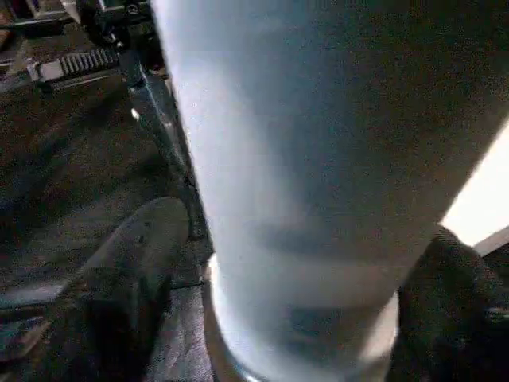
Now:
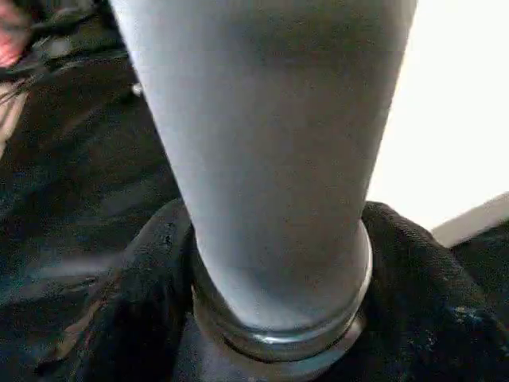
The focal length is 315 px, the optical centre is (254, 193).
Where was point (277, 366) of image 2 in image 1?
out of view
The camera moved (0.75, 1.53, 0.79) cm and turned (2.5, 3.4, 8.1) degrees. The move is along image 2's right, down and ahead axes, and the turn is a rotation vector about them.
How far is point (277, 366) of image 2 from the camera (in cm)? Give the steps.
Match in image 1: out of view, so can't triangulate
Estimated depth ≈ 8.3 cm
